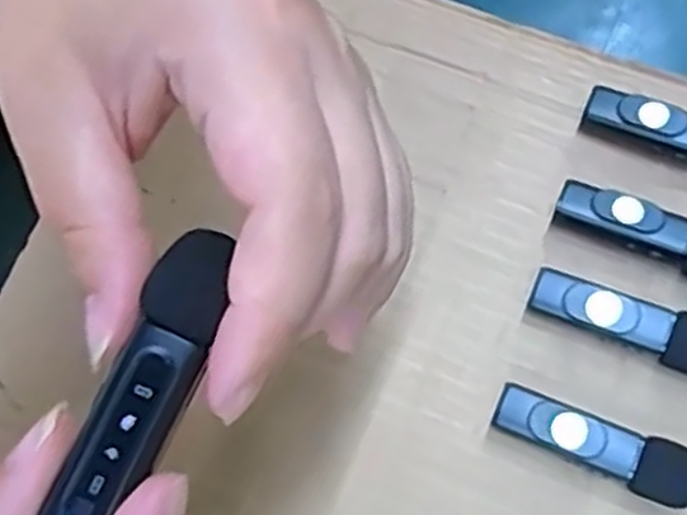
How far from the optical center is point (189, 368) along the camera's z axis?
172 millimetres

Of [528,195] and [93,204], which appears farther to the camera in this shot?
[528,195]

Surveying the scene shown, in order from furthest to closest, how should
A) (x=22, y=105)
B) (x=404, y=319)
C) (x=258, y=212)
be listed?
(x=404, y=319) → (x=22, y=105) → (x=258, y=212)

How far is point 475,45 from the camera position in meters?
0.319

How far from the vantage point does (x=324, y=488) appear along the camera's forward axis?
11.06 inches

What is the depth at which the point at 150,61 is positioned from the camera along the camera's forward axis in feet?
0.552

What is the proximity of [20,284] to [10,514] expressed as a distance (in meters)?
0.153

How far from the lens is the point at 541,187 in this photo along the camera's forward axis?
0.985 feet

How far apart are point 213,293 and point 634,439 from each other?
0.491 feet

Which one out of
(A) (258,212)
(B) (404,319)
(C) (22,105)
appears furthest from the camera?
(B) (404,319)

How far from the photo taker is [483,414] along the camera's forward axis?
28.1cm

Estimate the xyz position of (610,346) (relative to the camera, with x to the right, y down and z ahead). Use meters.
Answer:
(0.088, 0.030, 0.284)

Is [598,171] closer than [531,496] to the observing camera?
No

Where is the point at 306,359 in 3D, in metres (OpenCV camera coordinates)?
(-0.012, 0.034, 0.291)

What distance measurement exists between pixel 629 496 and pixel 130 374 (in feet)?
0.561

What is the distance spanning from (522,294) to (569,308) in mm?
21

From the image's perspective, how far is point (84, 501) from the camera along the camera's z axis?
0.166 metres

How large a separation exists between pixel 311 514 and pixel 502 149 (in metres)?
0.139

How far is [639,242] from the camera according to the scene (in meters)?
0.279

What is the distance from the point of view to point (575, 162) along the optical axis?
0.303 meters

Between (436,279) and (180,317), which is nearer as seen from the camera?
(180,317)

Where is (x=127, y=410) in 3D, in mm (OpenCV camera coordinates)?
(-41, 29, 170)

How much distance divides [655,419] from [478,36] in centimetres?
14.9
